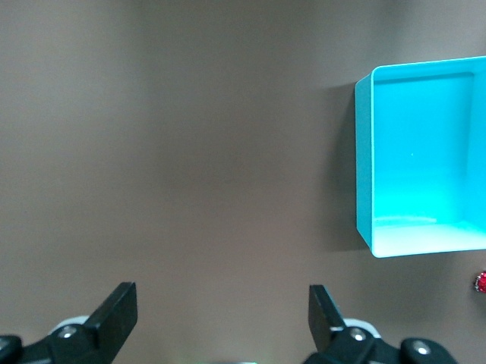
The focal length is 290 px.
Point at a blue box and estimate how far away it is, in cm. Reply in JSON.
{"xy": [421, 111], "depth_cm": 55.8}
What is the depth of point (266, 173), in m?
0.59
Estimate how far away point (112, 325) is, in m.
0.12
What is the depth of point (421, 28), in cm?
53.0
